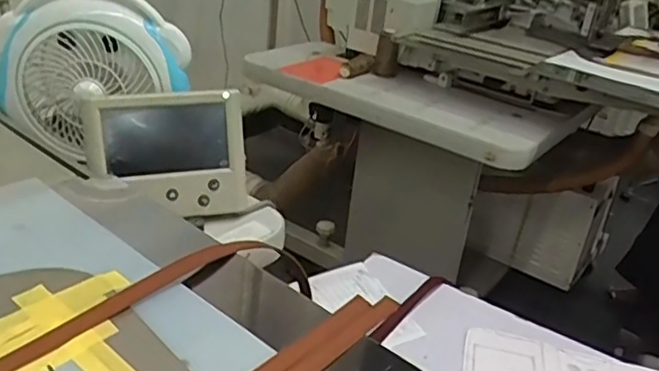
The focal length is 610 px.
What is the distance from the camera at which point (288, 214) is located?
78.87 inches

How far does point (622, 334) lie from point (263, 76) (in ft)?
4.523

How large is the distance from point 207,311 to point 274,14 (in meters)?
2.431

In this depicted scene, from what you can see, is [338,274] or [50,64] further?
[338,274]

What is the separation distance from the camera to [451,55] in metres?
1.503

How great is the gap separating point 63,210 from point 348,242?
4.521 feet

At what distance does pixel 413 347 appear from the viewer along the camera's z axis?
3.214 ft

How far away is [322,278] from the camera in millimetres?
1111

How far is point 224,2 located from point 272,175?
31.83 inches

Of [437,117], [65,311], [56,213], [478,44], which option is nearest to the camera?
[65,311]

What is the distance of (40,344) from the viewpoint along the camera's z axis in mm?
437

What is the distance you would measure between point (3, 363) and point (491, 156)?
986 millimetres

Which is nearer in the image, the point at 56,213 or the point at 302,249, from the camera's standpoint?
the point at 56,213

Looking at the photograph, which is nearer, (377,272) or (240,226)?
(240,226)

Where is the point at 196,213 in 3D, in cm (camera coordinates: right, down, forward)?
(-17.8, 3.7, 82.3)

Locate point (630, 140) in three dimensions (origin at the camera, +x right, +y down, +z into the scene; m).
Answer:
(0.719, -0.108, 1.463)

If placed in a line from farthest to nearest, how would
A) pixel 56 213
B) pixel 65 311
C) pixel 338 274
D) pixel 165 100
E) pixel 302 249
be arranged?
pixel 302 249 → pixel 338 274 → pixel 165 100 → pixel 56 213 → pixel 65 311

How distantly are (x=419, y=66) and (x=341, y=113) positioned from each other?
0.240 m

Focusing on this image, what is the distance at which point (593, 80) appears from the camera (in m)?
1.269

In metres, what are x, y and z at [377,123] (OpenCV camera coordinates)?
(0.108, -0.141, 1.396)

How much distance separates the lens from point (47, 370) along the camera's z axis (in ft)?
1.363

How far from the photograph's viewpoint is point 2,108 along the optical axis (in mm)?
843

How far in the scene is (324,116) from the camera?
5.065 ft
